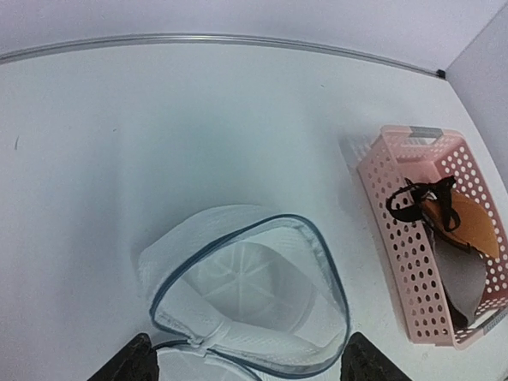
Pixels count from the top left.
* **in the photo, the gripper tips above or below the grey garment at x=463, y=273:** below
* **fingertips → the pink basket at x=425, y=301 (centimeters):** 29.0
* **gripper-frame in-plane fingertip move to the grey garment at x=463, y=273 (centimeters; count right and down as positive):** +27.2, +12.7
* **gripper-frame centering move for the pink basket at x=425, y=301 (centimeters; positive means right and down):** +20.3, +14.4
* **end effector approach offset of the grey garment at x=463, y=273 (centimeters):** 17.1
